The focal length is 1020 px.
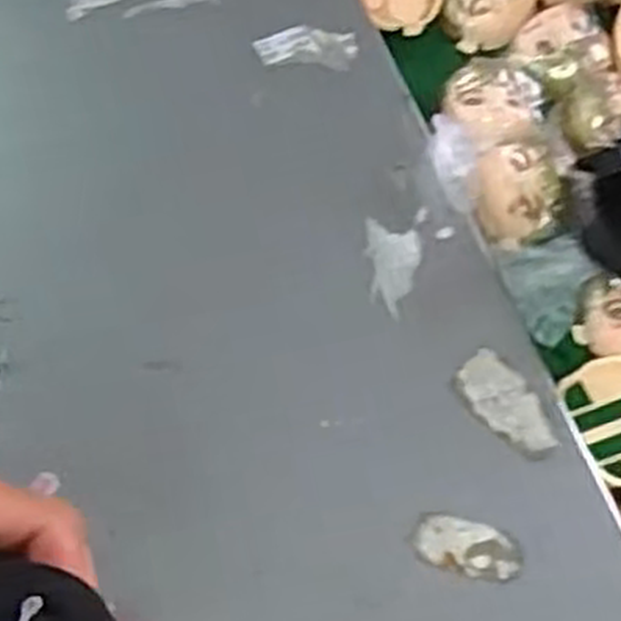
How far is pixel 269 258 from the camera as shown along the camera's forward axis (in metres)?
0.436

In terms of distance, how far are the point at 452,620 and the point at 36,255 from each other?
0.737ft

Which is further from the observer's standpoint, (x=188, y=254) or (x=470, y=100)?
(x=470, y=100)

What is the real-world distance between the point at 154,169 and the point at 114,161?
0.018 m

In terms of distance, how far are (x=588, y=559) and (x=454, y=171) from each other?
168 mm

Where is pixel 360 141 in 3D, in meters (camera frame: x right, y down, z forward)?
(0.022, -0.076, 0.461)

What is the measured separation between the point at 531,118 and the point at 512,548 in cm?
20.9

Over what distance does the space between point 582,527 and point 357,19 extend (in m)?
0.255

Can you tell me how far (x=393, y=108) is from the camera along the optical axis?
1.545 feet

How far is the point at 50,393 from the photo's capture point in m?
0.404

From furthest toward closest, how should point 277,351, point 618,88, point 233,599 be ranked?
point 618,88, point 277,351, point 233,599

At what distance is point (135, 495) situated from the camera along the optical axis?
0.388 m

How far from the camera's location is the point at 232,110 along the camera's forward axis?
1.540 feet

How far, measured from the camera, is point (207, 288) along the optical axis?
1.413ft

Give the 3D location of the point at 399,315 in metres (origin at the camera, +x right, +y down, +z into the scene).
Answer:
(0.037, 0.002, 0.434)

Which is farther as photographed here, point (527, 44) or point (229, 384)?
point (527, 44)

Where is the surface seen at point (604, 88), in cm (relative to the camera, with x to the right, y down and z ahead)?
(13.7, -10.4, 48.8)

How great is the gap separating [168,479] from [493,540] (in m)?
0.127

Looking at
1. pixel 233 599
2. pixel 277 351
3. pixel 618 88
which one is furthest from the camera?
pixel 618 88

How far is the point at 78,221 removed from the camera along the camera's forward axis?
44.0 centimetres

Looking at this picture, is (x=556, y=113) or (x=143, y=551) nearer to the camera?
(x=143, y=551)

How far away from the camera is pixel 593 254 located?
0.458 m

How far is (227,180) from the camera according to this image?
45.1 cm
